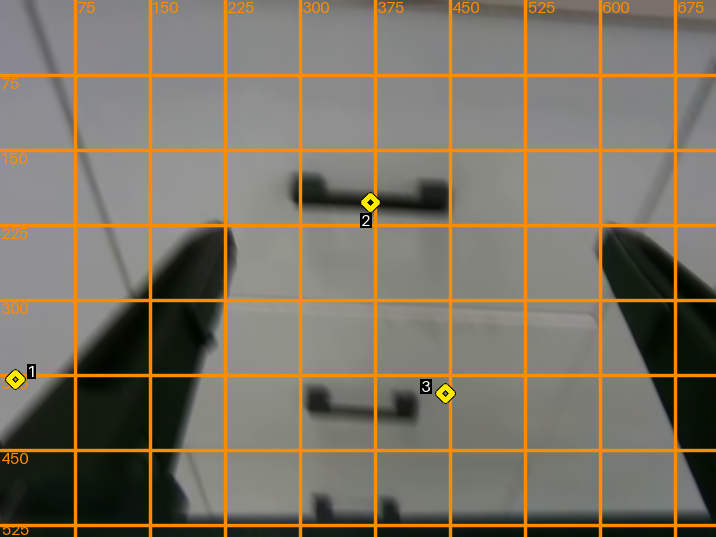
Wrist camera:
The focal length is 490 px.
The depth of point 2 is 11.6 inches.
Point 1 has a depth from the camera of 17.3 inches.
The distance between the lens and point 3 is 16.9 inches.
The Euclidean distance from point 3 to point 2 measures 8.4 inches.
